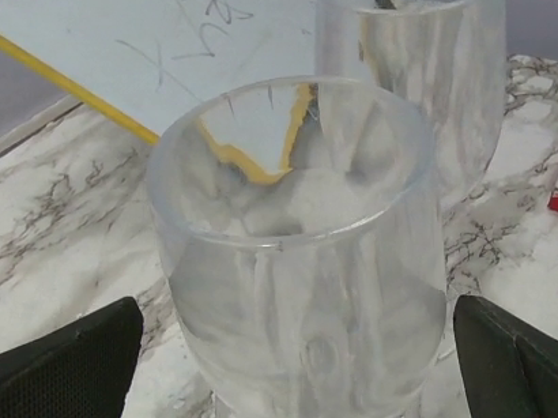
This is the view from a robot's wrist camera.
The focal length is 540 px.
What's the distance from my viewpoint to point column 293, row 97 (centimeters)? About 12.9 cm
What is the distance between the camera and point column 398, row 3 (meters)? About 0.188 m
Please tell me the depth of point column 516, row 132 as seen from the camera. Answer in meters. About 0.392 m
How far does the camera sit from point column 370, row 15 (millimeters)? About 153 mm
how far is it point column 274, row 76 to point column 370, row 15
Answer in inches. About 9.5 in
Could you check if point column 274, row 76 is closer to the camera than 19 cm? No
